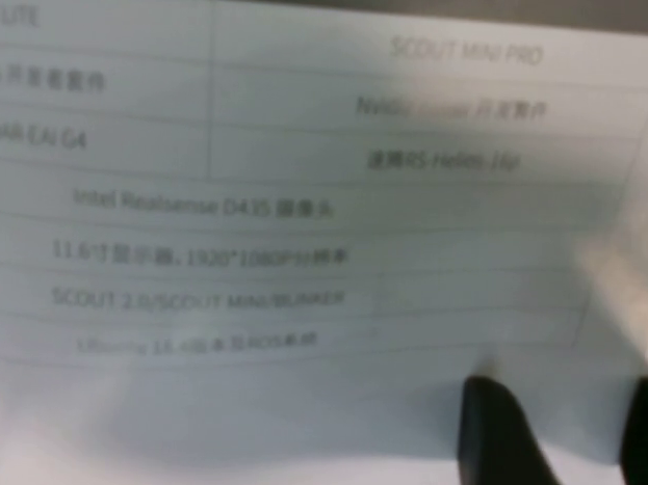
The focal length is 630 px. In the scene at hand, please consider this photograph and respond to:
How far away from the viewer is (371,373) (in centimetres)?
11.5

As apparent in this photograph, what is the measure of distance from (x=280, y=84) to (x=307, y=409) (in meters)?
0.059

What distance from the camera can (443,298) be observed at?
0.369ft

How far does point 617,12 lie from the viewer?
0.329 ft

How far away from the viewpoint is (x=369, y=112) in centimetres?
10.2

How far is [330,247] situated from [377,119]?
23mm

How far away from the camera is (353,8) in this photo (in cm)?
9.5

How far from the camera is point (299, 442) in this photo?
0.395 feet

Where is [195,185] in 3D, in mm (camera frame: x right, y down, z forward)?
(-21, -9, 104)

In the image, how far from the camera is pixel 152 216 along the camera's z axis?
0.106m

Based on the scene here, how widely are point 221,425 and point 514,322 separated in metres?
0.058

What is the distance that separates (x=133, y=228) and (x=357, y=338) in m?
0.043

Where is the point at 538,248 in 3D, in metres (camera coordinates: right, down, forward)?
(0.038, 0.001, 0.114)

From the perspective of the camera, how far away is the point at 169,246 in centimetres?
10.8

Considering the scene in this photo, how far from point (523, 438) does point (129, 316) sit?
0.222ft

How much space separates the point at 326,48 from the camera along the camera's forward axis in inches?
3.85

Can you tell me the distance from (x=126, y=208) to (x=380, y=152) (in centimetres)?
4.3

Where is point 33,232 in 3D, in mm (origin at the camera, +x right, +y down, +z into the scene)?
(-47, -2, 104)
